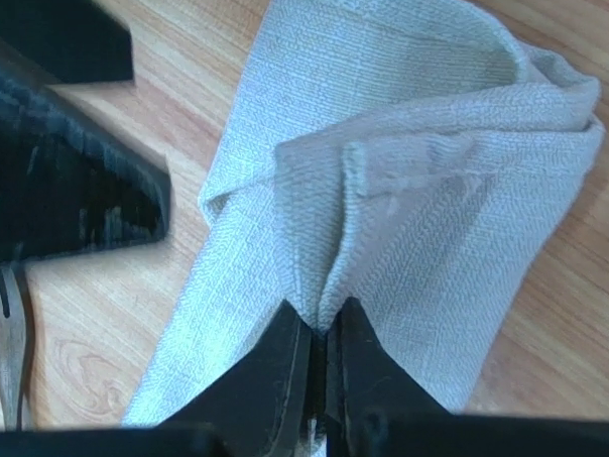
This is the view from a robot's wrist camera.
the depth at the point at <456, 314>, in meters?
0.17
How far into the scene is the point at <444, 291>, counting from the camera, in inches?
6
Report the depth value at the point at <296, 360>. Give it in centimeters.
10
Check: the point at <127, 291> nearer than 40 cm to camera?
Yes.
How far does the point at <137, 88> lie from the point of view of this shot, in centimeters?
20
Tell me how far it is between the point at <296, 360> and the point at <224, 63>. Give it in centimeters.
11
